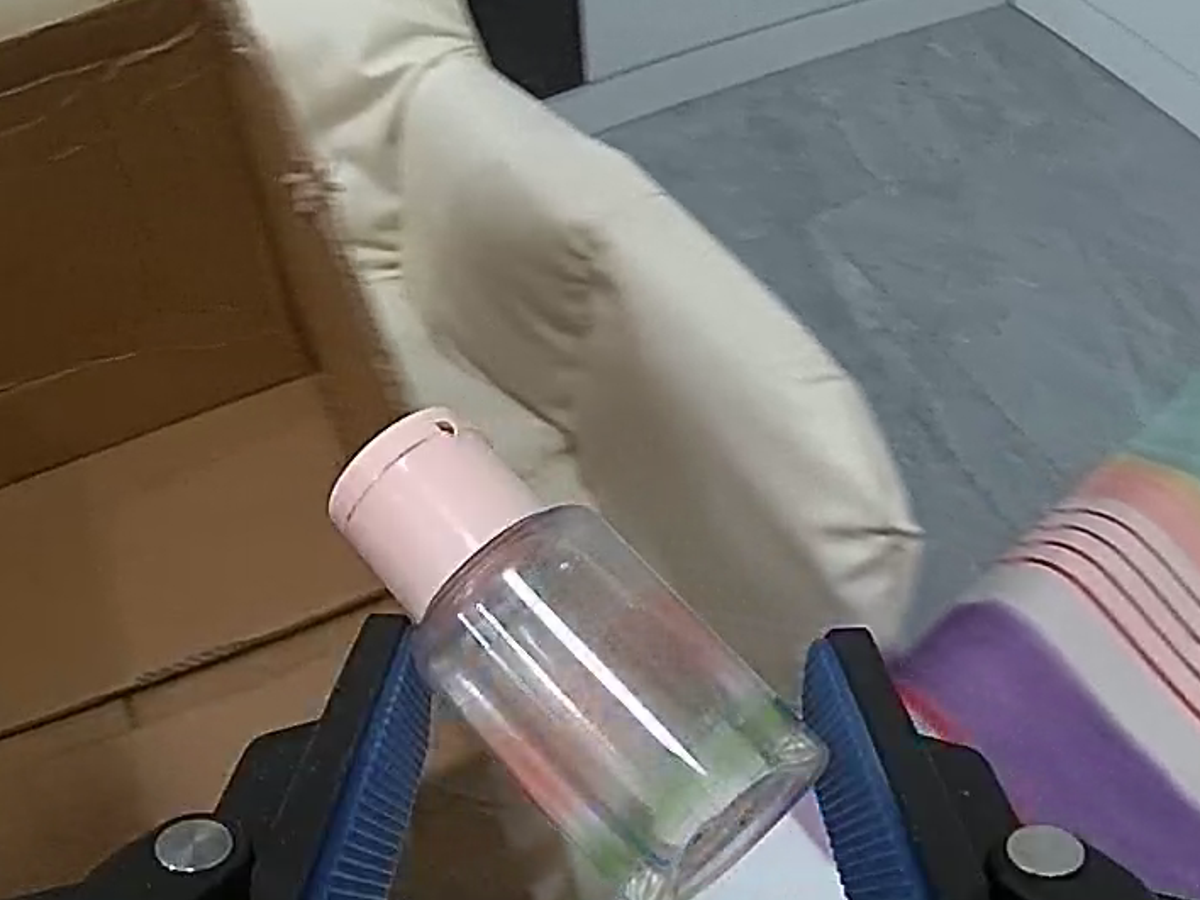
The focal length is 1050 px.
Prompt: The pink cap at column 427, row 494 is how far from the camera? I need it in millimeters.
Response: 113 mm

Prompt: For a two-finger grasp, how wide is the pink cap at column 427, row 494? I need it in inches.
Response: 0.7 in

